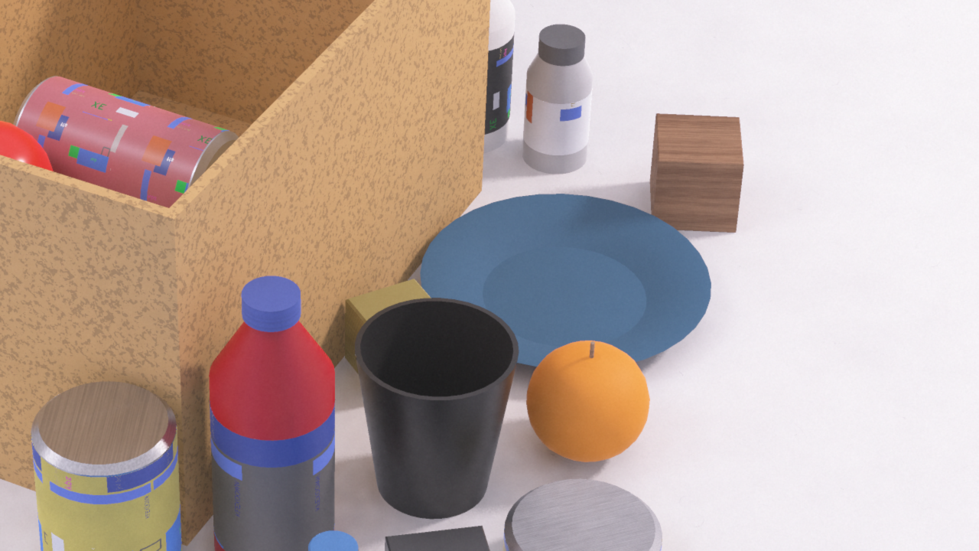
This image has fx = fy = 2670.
Measured in 3D, the distance from the cup at (435, 433) to the block at (697, 171) is 1 ft.
For the bottle at (557, 102) versus the cup, closer to the camera is the cup.
